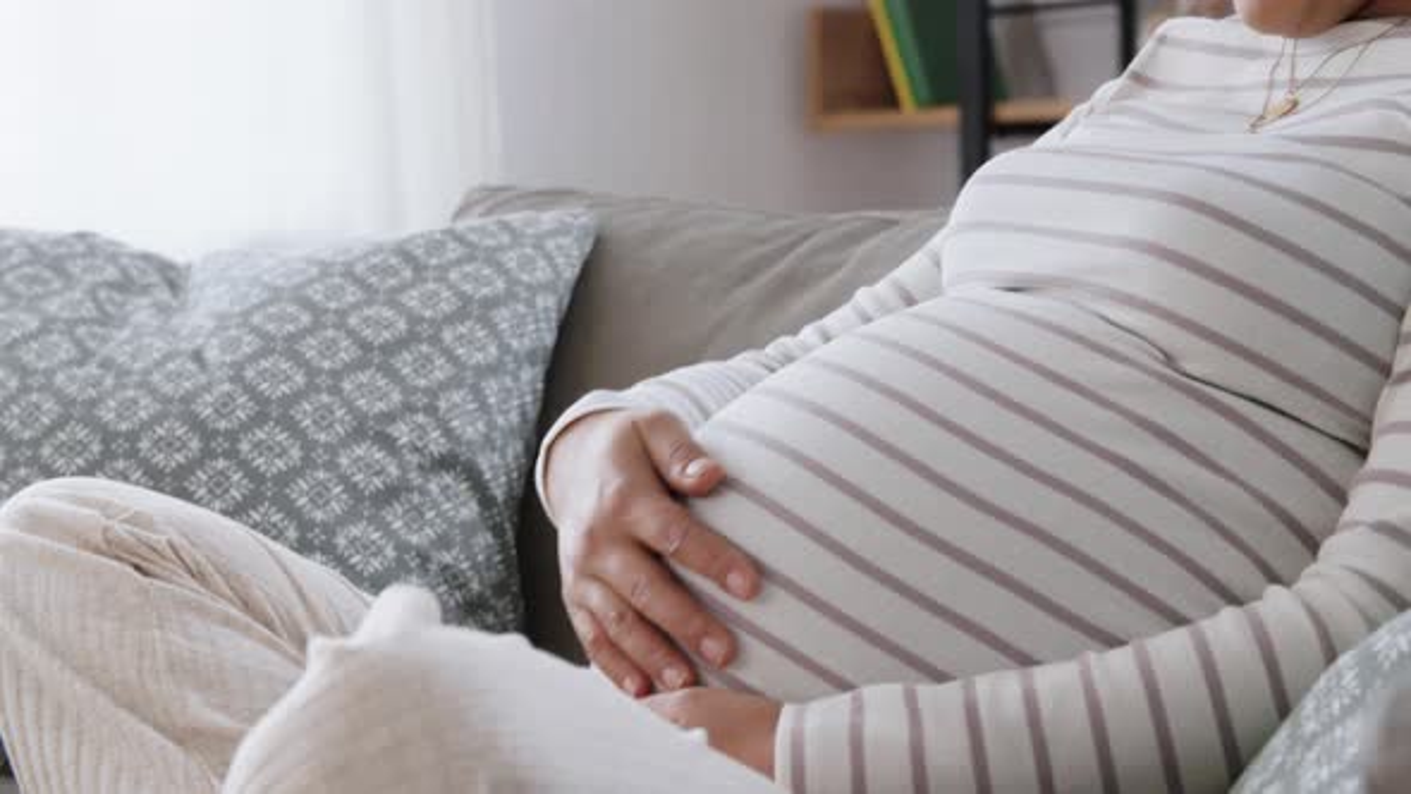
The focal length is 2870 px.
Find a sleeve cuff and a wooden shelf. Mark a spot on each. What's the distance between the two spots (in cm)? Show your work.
Sleeve cuff: pixel (563, 424), depth ~ 166.7 cm
Wooden shelf: pixel (871, 84), depth ~ 402.2 cm
Offset across the image ~ 55.2 cm
Depth offset = 402.2 - 166.7 = 235.5 cm
Distance = sqrt(offset across the image**2 + depth offset**2) = sqrt(55.2**2 + 235.5**2) = 241.9 cm
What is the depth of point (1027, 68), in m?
3.849
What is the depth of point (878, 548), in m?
1.466
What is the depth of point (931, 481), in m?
1.483
